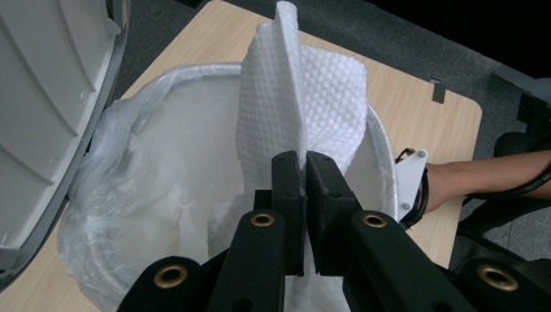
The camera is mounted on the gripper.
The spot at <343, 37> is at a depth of 144.6 centimetres.
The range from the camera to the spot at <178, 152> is 27.5 centimetres.
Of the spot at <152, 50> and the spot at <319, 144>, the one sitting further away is the spot at <152, 50>.
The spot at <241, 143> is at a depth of 16.2 centimetres.
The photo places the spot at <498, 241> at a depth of 110.2 centimetres.
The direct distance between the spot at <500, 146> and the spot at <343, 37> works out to 115.3 centimetres.
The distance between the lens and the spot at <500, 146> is 46.0 centimetres.
